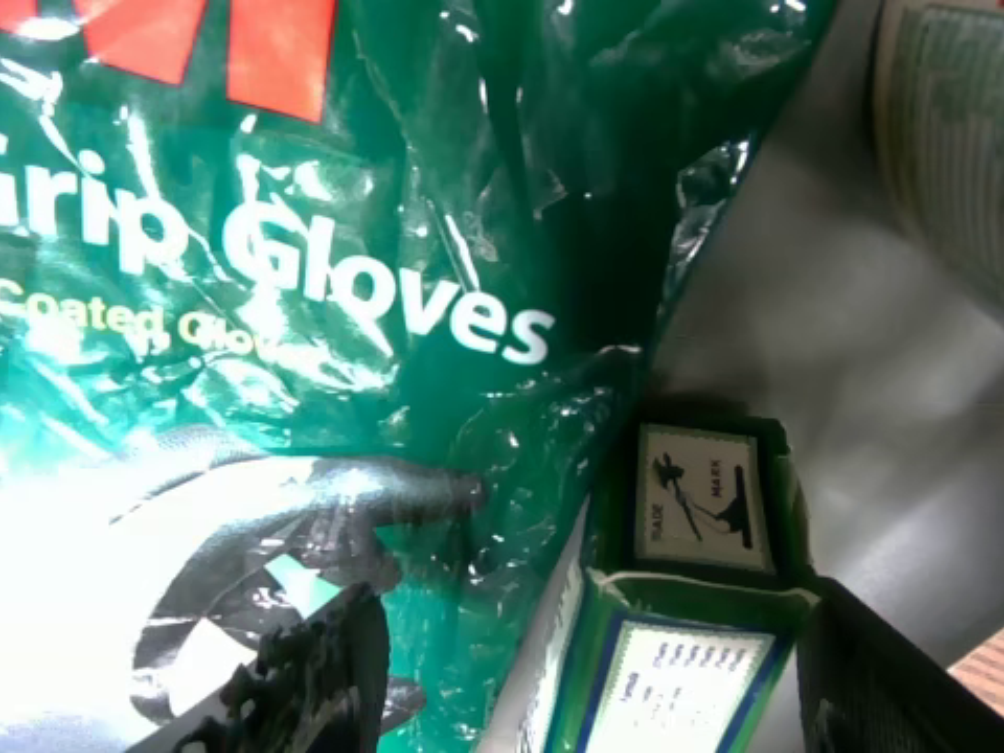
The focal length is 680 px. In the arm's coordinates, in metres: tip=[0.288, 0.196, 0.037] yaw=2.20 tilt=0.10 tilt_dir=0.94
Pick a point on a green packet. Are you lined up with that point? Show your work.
Green packet: at (689, 599)
Spot straight below the gripper: (589, 617)
Offset right in the picture ≈ 0.012 m
Offset up in the picture ≈ 0.016 m
Picture right, in the arm's axes = (cos(yaw), sin(yaw)) = (cos(2.20), sin(2.20)) = (-0.589, 0.808)
Picture up, in the arm's axes = (-sin(yaw), cos(yaw)) = (-0.808, -0.589)
Move = offset right × picture right + offset up × picture up = 0.012 × (-0.589, 0.808) + 0.016 × (-0.808, -0.589) = (-0.020, 0.000) m
New position = tip + move = (0.288, 0.196) + (-0.020, 0.000) = (0.268, 0.196) m
Length of the move = √((-0.020)² + 0.000²) = 0.02000 m
Lined up (within 0.02 m)? 0.02000 ≥ 0.02, so no
